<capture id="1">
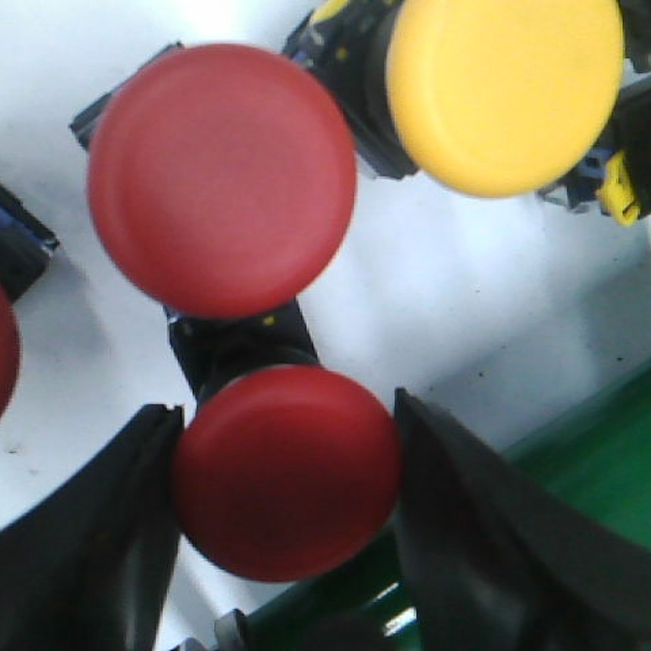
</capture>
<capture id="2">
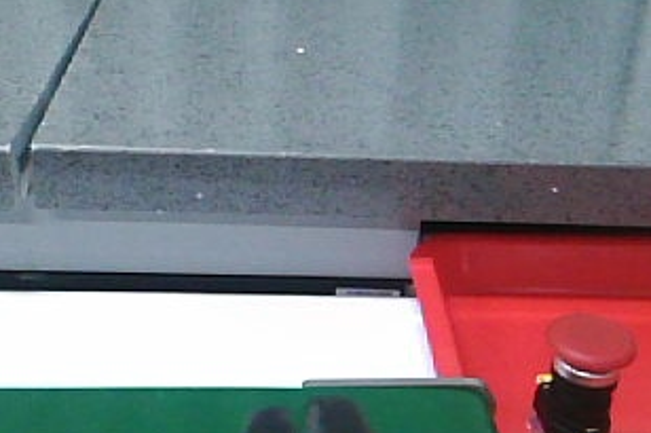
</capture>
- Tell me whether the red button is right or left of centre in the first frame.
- left
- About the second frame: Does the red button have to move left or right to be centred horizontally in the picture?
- left
